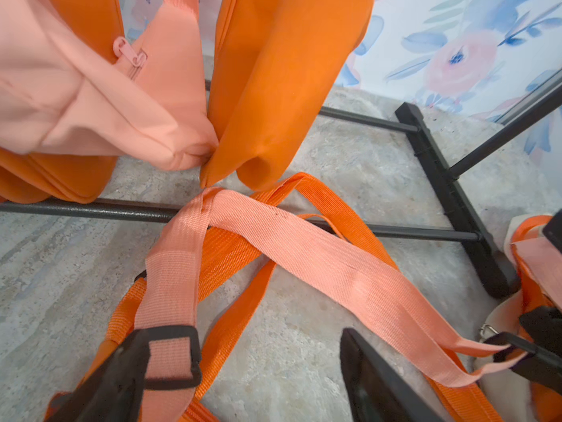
Prompt: How much further along its pointing direction must the tool tip go to reach the level of the black slider buckle near column 542, row 366 (inches)? Roughly is fine. Just the number.
Response: 2

Prompt: How much lateral travel brings the tool tip in line with the black slider buckle near column 542, row 366 (inches)? Roughly is fine. Just the number. Positive means right.
Response: 9

Prompt: Gripper vs the black slider buckle near column 542, row 366 in the camera picture: move up or move down to point straight at it?
Response: down

